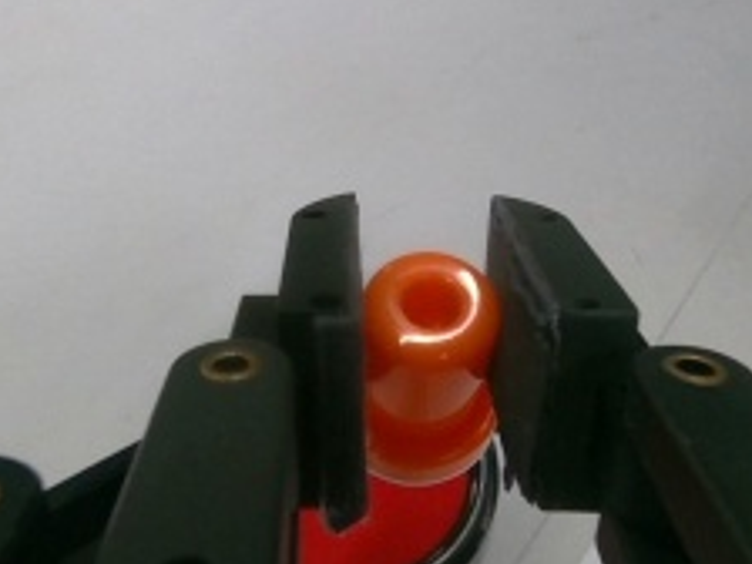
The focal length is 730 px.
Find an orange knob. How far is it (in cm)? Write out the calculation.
Position in the image: (428, 300)
Edges: (433, 253), (433, 481)
Apparent size = 481 - 253 = 228 px
True size ≈ 3.3 cm
Distance from the camera = focal length * true size / apparent size = 730 * 3.3 / 228 = 10.6 cm
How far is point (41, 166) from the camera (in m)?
0.223
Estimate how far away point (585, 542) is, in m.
0.171
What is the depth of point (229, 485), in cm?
5.9
